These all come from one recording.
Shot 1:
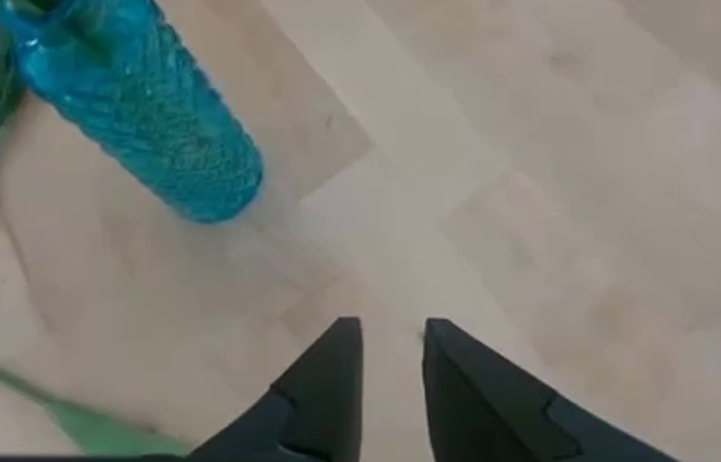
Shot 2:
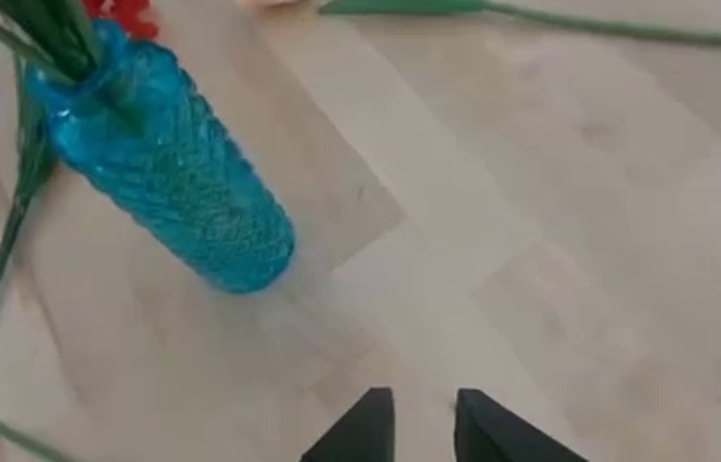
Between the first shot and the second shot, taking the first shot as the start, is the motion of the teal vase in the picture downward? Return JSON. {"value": "yes"}
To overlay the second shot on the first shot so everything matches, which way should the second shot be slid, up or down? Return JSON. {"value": "up"}
